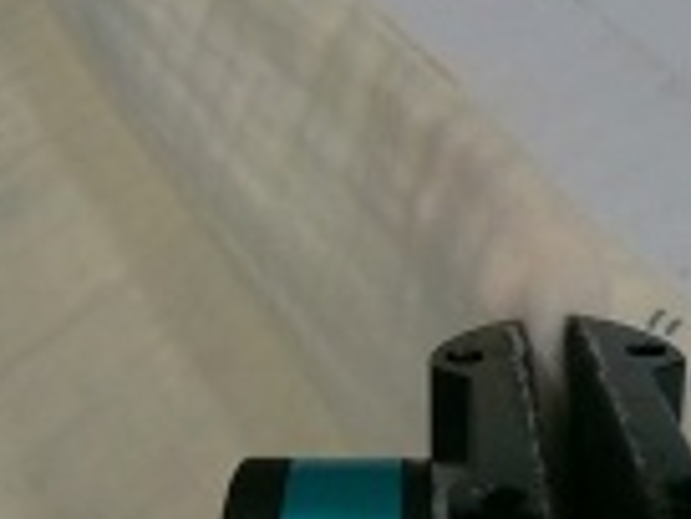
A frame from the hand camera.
<question>need distance the point at (480, 379) to the point at (175, 307)
Measure in cm. No need to be exact. Don't use digits.</question>
<answer>thirteen centimetres</answer>
<question>Let me check the distance from the point at (48, 226) to the cloth at (195, 48). Measure in cm. No need to be exact. Don't use digits.</question>
<answer>seven centimetres</answer>
<question>Give the depth of the point at (48, 226) relative to the camera. Measure in cm. No need to be exact. Don't use digits.</question>
<answer>twenty-four centimetres</answer>
<question>The point at (668, 73) — depth (cm)? No need to be exact. Don't use digits.</question>
<answer>twenty-three centimetres</answer>
<question>what depth is the cloth at (195, 48) at
Measure in cm. No need to be exact. Don't use digits.</question>
<answer>nineteen centimetres</answer>
<question>How much distance lies between the point at (520, 267) and the point at (668, 73), point to point (cm)? No need to be exact. Don't use digits.</question>
<answer>thirteen centimetres</answer>
<question>Is the point at (480, 379) or the point at (520, 267) the nearer one?</question>
<answer>the point at (480, 379)</answer>
